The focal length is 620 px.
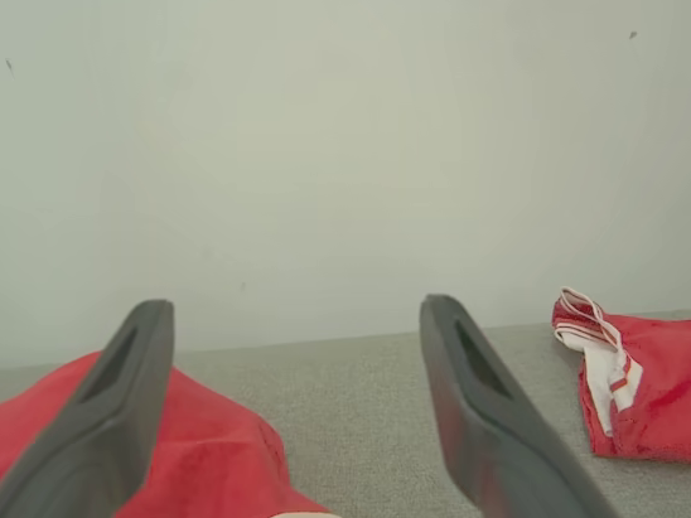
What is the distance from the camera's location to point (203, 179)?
23.48 inches

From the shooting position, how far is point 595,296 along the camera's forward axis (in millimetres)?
620

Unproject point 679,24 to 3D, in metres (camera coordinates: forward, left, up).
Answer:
(0.549, -0.285, 0.201)

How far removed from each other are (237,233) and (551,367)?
0.332 m

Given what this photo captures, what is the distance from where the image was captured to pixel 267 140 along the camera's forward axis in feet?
1.919

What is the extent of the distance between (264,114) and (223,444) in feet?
1.278

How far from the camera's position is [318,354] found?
1.521 ft

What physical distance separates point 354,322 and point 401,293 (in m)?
0.057

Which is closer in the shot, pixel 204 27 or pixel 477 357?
pixel 477 357

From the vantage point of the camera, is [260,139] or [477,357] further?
[260,139]

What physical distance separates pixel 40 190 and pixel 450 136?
1.325ft

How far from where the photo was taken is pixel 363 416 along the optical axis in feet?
1.195

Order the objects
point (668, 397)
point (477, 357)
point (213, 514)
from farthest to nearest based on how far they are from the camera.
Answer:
1. point (668, 397)
2. point (213, 514)
3. point (477, 357)

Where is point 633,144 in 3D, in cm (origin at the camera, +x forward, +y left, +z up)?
(57.8, -26.1, 10.5)

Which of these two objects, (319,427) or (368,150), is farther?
(368,150)

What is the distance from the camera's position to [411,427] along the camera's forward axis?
34.8 centimetres

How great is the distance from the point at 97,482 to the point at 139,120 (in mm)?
558

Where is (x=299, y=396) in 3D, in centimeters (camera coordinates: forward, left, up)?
(39.6, 3.1, -8.9)

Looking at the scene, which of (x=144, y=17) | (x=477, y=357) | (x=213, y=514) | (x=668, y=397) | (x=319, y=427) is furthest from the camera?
(x=144, y=17)

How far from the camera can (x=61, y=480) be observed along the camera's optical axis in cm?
6.8

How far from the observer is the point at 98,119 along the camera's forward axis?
582 millimetres

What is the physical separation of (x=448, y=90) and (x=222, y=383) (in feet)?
1.089

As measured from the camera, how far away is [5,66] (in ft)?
1.871
